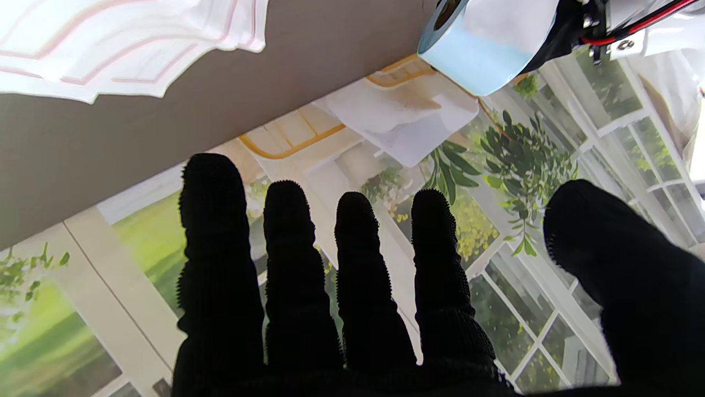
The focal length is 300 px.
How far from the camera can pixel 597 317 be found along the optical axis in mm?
623

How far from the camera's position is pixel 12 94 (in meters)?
0.180

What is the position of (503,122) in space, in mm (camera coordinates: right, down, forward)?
(343, -174, 717)

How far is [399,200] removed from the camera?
55.1 cm

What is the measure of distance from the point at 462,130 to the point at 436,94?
100 millimetres

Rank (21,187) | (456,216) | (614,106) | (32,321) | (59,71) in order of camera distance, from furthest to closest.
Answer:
(614,106) > (456,216) > (32,321) > (21,187) > (59,71)

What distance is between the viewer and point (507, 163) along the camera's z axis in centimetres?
67.3

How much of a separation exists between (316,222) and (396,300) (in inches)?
7.30

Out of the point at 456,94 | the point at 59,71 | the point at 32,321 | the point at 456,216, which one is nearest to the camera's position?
the point at 59,71

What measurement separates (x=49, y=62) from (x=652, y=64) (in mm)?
1257

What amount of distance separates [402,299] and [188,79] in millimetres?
426

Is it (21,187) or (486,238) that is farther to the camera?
(486,238)

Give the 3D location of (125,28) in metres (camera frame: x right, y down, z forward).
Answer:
(-0.141, -0.101, 0.179)

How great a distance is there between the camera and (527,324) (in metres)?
0.561

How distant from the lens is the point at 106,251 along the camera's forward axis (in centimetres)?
41.1

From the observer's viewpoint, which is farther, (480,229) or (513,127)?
(513,127)

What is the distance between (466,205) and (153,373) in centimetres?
57.2

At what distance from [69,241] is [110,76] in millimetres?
328

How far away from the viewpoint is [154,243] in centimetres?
42.9

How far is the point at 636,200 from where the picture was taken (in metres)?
0.860

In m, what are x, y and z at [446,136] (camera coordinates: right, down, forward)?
(0.184, -0.126, 0.638)

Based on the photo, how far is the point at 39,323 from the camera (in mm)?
375

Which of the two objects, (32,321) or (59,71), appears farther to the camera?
(32,321)
